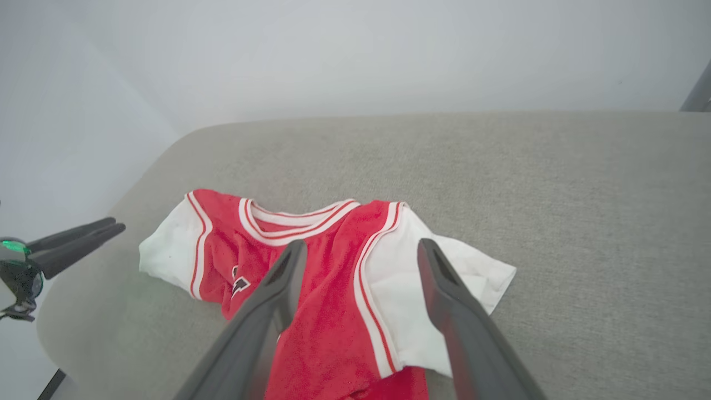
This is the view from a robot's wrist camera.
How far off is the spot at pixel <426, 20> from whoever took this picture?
I'd say 46.1 cm.
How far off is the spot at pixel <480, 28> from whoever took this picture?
I'd say 44.5 cm.
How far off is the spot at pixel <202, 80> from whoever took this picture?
I'd say 75.2 cm.
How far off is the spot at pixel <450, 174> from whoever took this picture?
I'd say 32.5 cm.
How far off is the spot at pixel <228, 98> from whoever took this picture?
I'd say 77.3 cm.
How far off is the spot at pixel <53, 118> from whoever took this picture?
I'd say 73.4 cm.
